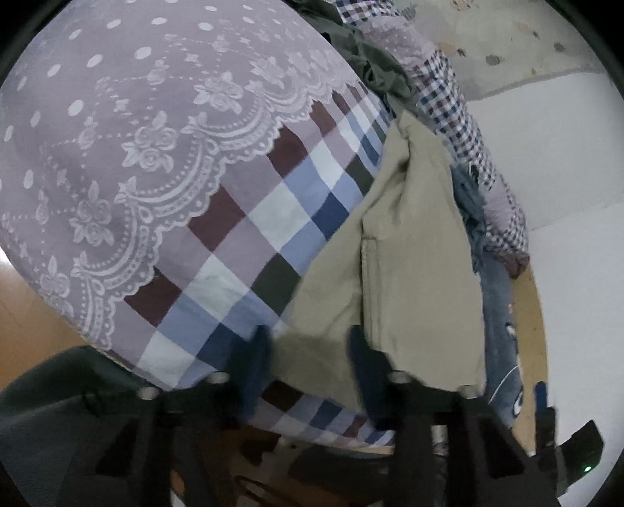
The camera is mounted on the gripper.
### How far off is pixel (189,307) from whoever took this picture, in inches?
3.8 in

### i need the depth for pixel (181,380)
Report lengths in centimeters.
9.8 cm

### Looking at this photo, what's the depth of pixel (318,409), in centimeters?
15.0 cm

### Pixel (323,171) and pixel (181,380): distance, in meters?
0.137 m

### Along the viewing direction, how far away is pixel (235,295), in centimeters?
11.0 cm

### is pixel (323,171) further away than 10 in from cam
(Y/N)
N

